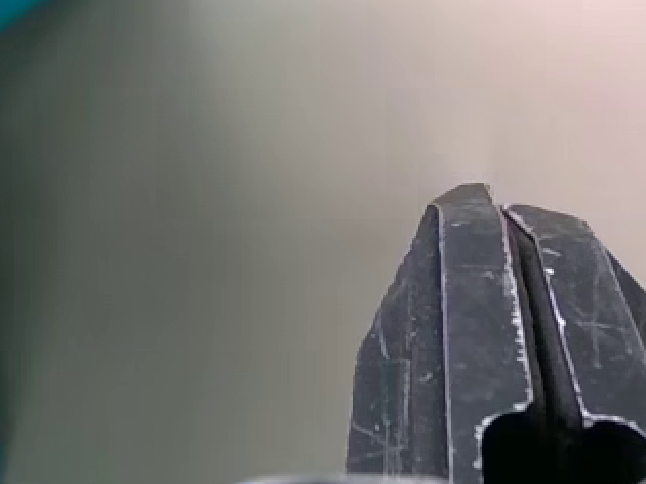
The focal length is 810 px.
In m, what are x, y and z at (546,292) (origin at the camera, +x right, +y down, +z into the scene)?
(0.020, 0.004, 0.070)

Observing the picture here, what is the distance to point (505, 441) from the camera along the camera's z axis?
0.061 m

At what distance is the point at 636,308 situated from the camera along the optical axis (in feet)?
0.232

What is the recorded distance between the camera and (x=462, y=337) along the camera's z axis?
0.065 m

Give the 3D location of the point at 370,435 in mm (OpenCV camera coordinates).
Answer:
(4, 15, 64)

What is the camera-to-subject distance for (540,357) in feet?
0.218

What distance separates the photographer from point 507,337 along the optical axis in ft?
0.213

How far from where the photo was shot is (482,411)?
60 millimetres

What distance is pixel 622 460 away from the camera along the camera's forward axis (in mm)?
61

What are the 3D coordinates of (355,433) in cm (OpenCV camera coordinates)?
(0.3, 1.5, 6.5)

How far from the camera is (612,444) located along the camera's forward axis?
0.060 m

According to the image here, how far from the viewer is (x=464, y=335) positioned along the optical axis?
6.5 cm
